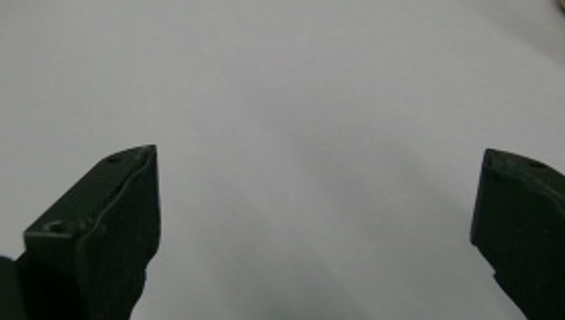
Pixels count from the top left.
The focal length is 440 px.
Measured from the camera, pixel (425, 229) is 0.15 m away.
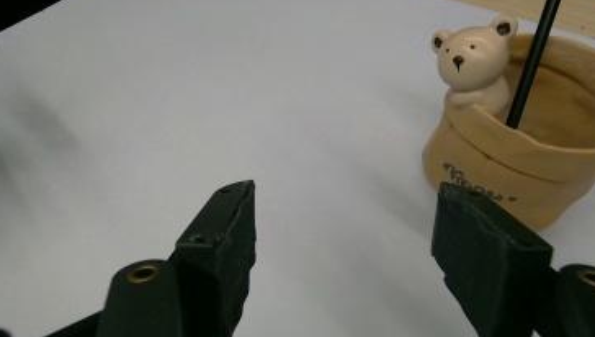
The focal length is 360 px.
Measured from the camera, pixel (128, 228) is 0.24 m away.
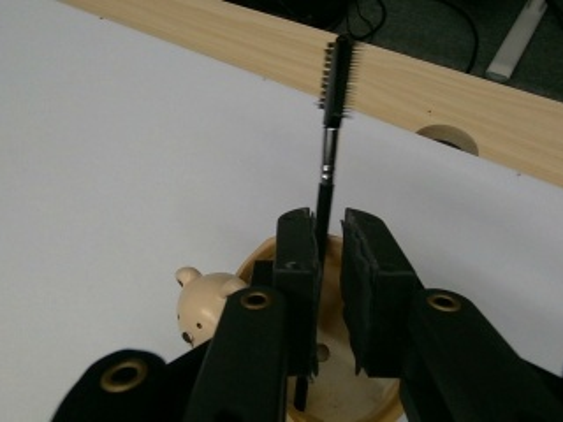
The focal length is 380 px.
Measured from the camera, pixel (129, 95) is 0.31 m away.
